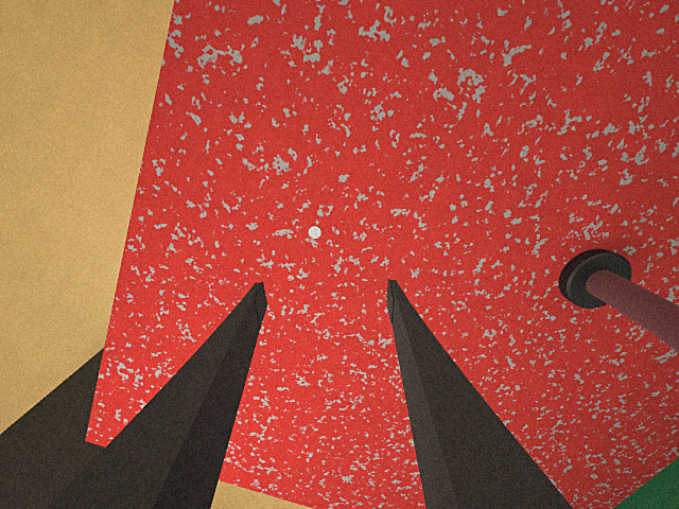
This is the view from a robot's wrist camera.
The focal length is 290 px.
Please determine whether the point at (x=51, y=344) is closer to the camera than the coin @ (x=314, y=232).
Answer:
no
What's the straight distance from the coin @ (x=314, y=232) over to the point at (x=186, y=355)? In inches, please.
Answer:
That's roughly 12.5 inches.
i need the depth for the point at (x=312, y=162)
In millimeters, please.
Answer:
Depth: 380 millimeters.
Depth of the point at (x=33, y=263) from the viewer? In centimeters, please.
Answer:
The depth is 133.1 centimeters.
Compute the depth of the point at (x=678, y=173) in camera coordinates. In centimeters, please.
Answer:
It's 38.0 centimeters away.
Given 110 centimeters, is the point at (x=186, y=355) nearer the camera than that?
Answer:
yes
